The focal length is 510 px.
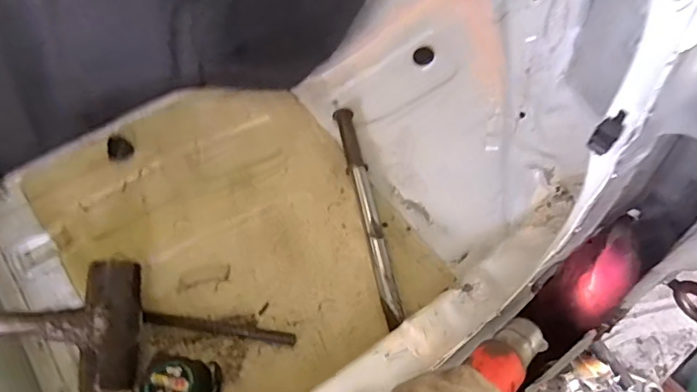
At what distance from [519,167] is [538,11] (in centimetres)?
20.6

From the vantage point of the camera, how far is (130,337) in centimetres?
55.6

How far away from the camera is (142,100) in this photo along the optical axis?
2.546ft

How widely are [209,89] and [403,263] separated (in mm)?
382

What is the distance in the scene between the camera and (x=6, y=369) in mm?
550

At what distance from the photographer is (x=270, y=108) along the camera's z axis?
2.435ft

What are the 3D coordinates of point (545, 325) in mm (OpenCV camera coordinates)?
(242, 159, 587)

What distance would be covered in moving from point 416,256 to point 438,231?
0.158 ft

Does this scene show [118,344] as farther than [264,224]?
No

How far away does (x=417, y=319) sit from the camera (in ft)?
1.555

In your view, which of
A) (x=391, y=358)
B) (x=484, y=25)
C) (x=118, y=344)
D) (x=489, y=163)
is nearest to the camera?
(x=391, y=358)

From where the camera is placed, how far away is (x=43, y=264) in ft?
2.179

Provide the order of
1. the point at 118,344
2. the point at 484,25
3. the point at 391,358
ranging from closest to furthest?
the point at 391,358 < the point at 118,344 < the point at 484,25

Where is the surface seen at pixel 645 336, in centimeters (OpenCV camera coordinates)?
(56.0, 26.4, 87.7)

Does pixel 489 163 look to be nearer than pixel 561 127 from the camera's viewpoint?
No

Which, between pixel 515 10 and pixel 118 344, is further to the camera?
pixel 515 10

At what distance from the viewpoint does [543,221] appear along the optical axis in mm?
520

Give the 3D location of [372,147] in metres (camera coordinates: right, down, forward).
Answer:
(0.036, -0.066, 0.708)

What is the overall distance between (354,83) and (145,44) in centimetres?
28.1

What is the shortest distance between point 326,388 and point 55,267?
1.305 feet

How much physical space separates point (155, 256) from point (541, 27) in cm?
55.6

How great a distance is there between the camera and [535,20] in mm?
643

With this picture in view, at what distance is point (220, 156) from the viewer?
2.374 feet
